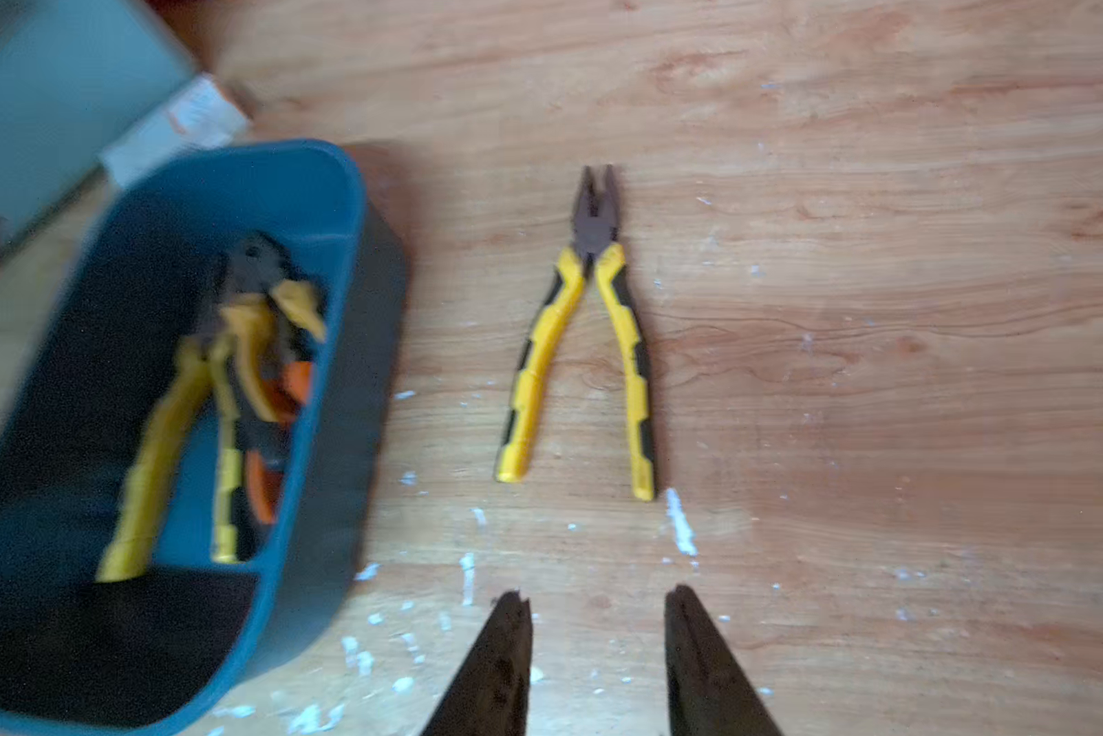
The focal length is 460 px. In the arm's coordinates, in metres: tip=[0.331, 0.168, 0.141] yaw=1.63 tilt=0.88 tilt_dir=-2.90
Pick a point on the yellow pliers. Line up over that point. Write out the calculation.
Yellow pliers: pixel (597, 255)
Spot straight below the gripper: (657, 586)
Gap right in the picture ≈ -0.022 m
Gap up in the picture ≈ 0.150 m
Picture right, in the arm's axes = (cos(yaw), sin(yaw)) = (cos(1.63), sin(1.63)) = (-0.059, 0.998)
Picture up, in the arm's axes = (-sin(yaw), cos(yaw)) = (-0.998, -0.059)
Move = gap right * picture right + gap up * picture up = -0.022 * (-0.059, 0.998) + 0.150 * (-0.998, -0.059) = (-0.148, -0.031) m
Target = tip + move = (0.331, 0.168) + (-0.148, -0.031) = (0.183, 0.137) m
Length of the move = sqrt((-0.148)^2 + (-0.031)^2) = 0.151 m
Lined up already (within 0.02 m)? 0.151 >= 0.02, so no
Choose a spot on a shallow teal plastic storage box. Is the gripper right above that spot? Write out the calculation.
Shallow teal plastic storage box: pixel (79, 659)
Spot straight below the gripper: (657, 586)
Gap right in the picture ≈ -0.256 m
Gap up in the picture ≈ -0.031 m
Picture right, in the arm's axes = (cos(yaw), sin(yaw)) = (cos(1.63), sin(1.63)) = (-0.059, 0.998)
Picture up, in the arm's axes = (-sin(yaw), cos(yaw)) = (-0.998, -0.059)
Move = gap right * picture right + gap up * picture up = -0.256 * (-0.059, 0.998) + (-0.031) * (-0.998, -0.059) = (0.046, -0.254) m
Target = tip + move = (0.331, 0.168) + (0.046, -0.254) = (0.377, -0.086) m
Length of the move = sqrt(0.046^2 + (-0.254)^2) = 0.258 m
Lined up (within 0.02 m)? 0.258 >= 0.02, so no
